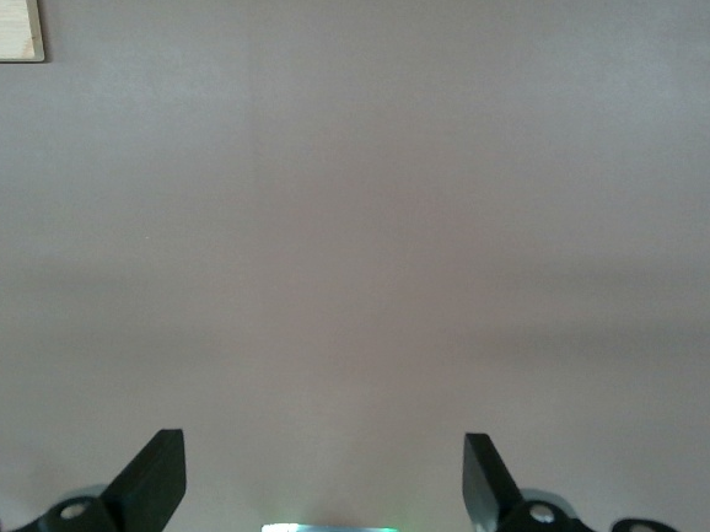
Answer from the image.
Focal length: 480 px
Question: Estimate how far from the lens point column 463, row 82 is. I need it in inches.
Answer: Roughly 20.7 in

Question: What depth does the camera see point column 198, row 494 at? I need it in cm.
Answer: Roughly 68.1 cm

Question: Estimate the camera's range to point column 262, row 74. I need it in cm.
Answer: Roughly 53.7 cm

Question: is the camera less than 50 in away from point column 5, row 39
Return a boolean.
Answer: True

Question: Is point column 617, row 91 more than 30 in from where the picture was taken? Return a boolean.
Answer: False

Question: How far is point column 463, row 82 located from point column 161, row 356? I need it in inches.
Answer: Roughly 20.0 in

